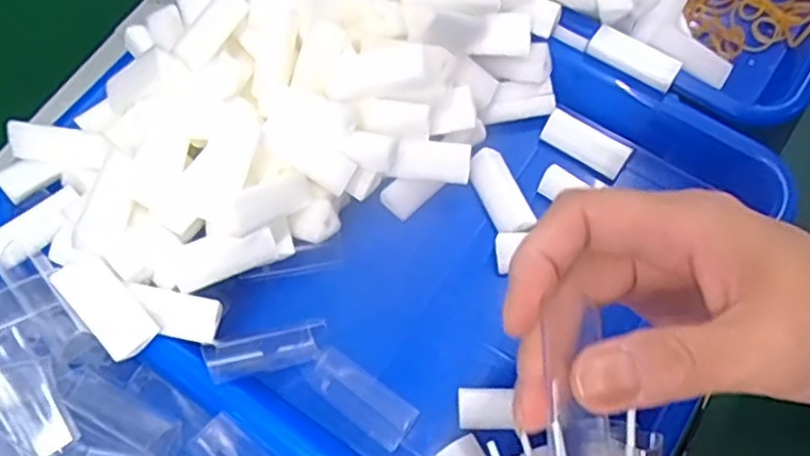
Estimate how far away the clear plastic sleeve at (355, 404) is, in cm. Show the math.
Edges: (314, 363), (406, 433)
Actual size ≈ 5.3 cm
Size in the image = sqrt((406 - 314)^2 + (433 - 363)^2) = 116 px
Focal length ≈ 680 px
Depth = focal length * actual size / size in the image = 680 * 5.3 / 116 = 31.1 cm
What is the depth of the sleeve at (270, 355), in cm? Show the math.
Edges: (202, 354), (324, 326)
Actual size ≈ 5.7 cm
Size in the image = sqrt((324 - 202)^2 + (354 - 326)^2) = 125 px
Depth = focal length * actual size / size in the image = 680 * 5.7 / 125 = 31.0 cm
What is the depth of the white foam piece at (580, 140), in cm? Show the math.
Edges: (546, 121), (624, 165)
Actual size ≈ 4.7 cm
Size in the image = sqrt((624 - 546)^2 + (165 - 121)^2) = 90 px
Depth = focal length * actual size / size in the image = 680 * 4.7 / 90 = 35.5 cm
